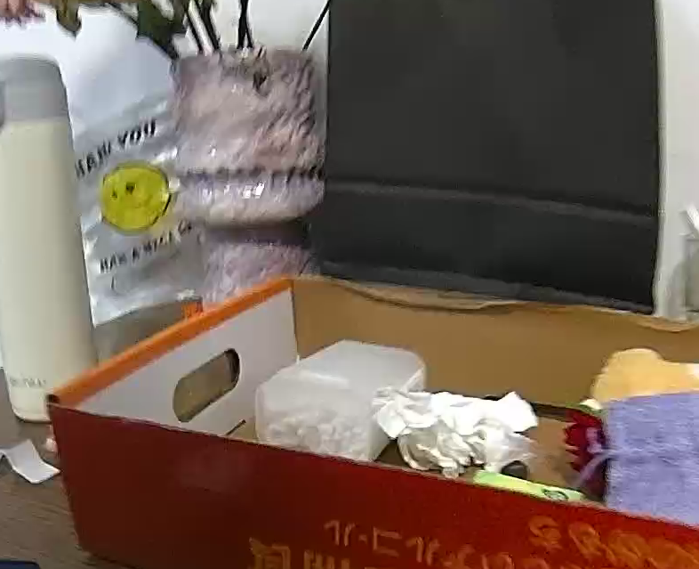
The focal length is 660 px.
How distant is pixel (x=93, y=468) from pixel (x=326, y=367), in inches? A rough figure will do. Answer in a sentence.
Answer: Going straight from pixel (x=326, y=367) to pixel (x=93, y=468) covers 6 in.
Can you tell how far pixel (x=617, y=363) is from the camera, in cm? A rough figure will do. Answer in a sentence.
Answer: Looking through the camera, pixel (x=617, y=363) is about 35 cm away.
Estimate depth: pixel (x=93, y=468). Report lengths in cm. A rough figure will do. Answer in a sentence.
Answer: Pixel (x=93, y=468) appears at a camera distance of 23 cm.
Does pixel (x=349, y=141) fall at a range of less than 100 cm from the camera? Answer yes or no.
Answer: yes
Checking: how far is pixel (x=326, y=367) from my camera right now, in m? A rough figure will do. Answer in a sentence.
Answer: The distance from the camera to pixel (x=326, y=367) is 0.35 m.
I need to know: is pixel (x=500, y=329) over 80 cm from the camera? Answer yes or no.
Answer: no
